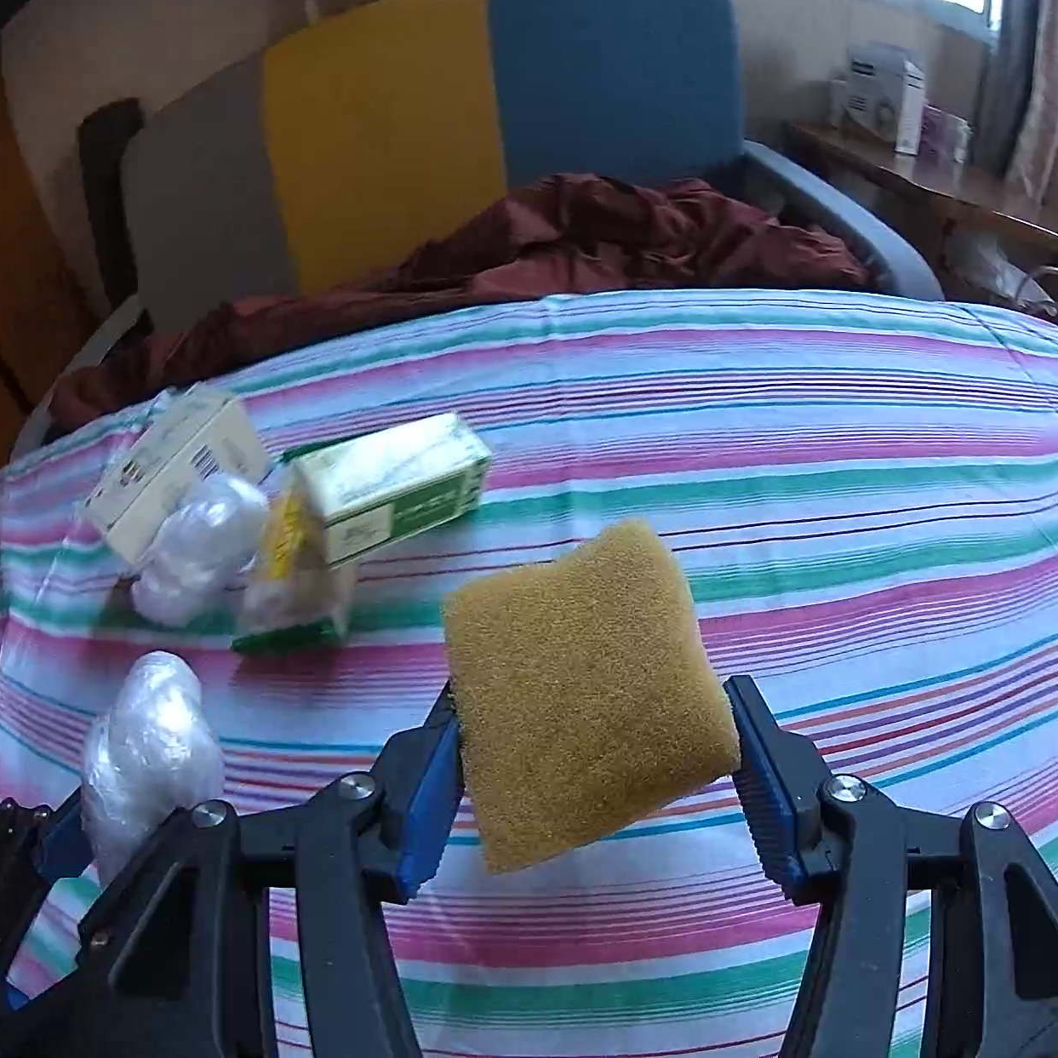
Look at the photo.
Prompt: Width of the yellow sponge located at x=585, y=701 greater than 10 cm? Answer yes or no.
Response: no

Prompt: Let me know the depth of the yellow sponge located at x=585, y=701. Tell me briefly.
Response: Its depth is about 9.8 cm.

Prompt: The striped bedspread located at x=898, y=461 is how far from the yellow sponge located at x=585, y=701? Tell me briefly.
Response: Somewhere around 19.9 cm.

